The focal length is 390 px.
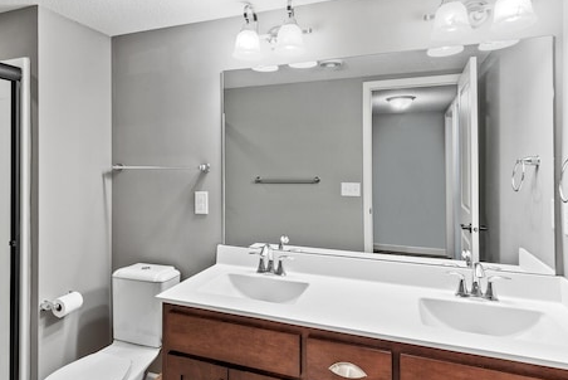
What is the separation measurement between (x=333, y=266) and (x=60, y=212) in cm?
155

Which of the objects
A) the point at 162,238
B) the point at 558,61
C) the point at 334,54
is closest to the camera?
the point at 558,61

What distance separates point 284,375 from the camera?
149 cm

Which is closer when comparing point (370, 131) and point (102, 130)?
point (370, 131)

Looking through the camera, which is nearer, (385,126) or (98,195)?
(385,126)

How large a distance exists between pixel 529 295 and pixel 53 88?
2550 mm

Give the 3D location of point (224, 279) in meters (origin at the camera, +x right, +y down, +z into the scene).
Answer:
(-0.31, 0.46, 2.00)

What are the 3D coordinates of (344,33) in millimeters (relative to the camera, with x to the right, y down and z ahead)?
(310, -809, 1971)

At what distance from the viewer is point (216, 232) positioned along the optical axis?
88.7 inches

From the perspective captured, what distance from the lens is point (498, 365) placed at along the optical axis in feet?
4.09

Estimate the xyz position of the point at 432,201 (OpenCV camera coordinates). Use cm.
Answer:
(70, 5, 188)

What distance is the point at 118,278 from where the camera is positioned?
221 centimetres

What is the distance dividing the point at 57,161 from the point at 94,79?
0.59 metres

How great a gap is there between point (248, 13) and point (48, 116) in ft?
4.06

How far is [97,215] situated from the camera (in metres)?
2.39

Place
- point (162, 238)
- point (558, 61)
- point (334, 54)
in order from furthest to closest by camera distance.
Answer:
1. point (162, 238)
2. point (334, 54)
3. point (558, 61)

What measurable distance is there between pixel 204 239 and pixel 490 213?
149 centimetres

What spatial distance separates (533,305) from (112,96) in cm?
254

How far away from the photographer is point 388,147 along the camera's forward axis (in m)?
1.89

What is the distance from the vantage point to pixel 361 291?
179cm

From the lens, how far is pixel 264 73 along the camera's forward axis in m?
2.12

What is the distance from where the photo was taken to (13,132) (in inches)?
78.2

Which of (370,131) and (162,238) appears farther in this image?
(162,238)
